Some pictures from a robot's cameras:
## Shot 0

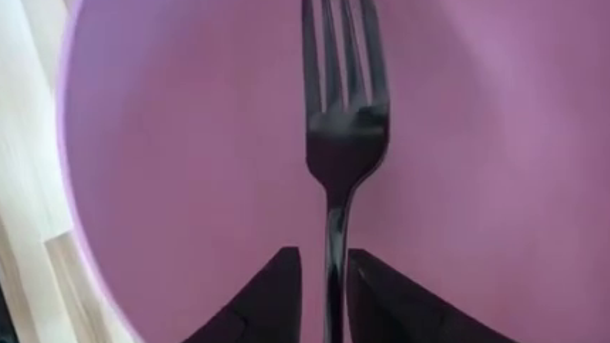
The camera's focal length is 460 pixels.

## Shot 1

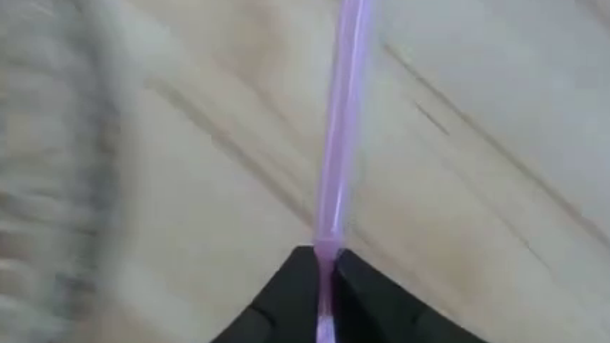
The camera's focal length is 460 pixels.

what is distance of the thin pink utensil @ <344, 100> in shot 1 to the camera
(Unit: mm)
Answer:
178
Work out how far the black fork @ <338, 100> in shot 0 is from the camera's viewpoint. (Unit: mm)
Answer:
130
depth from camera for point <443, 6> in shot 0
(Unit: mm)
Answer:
139
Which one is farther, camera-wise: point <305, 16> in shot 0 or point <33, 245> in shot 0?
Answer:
point <33, 245> in shot 0
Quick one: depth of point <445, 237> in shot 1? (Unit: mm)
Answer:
173
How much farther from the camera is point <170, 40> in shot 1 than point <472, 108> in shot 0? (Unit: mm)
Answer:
38
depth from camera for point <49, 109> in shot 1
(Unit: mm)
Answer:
178
